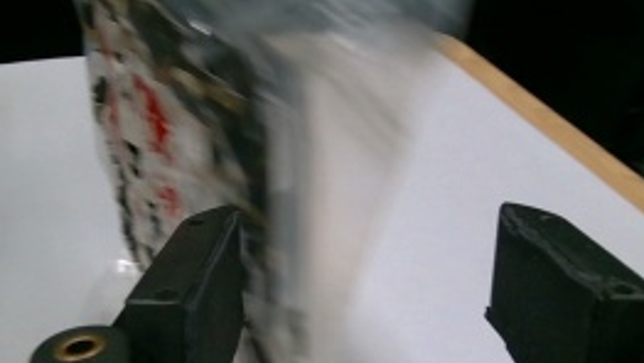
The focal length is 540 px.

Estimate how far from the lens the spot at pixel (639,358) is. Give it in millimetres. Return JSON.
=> {"estimate_mm": 71}
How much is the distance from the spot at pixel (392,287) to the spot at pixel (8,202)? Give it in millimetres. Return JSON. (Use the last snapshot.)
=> {"estimate_mm": 266}
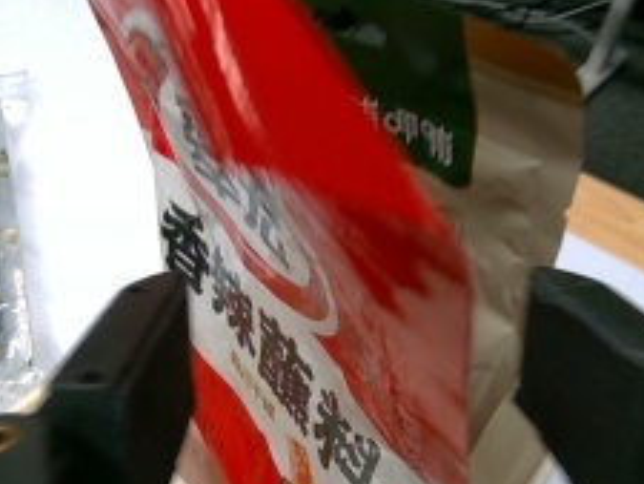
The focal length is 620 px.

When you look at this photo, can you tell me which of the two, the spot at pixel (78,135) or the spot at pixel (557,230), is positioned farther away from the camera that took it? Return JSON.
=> {"estimate": "spot at pixel (78,135)"}
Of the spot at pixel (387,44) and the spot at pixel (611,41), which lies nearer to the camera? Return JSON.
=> {"estimate": "spot at pixel (387,44)"}
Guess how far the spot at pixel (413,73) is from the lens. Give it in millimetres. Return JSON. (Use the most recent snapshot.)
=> {"estimate_mm": 145}
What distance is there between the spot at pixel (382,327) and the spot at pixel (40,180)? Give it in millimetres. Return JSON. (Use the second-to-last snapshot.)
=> {"estimate_mm": 262}
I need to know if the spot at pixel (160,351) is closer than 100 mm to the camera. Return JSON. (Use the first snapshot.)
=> {"estimate": true}
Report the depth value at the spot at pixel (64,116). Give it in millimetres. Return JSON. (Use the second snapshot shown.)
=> {"estimate_mm": 389}
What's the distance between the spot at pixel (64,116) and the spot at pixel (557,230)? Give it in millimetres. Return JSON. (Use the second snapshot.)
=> {"estimate_mm": 336}
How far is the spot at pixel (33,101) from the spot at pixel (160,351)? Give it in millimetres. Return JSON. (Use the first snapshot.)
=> {"estimate_mm": 455}
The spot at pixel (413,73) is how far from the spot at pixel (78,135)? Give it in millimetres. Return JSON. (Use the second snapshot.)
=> {"estimate_mm": 288}
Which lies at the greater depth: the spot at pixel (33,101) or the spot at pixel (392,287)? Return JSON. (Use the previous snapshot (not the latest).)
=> {"estimate": "spot at pixel (33,101)"}
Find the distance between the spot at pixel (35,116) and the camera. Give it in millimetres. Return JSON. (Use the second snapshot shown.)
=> {"estimate_mm": 388}
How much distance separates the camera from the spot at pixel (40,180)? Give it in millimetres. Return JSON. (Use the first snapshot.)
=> {"estimate_mm": 382}
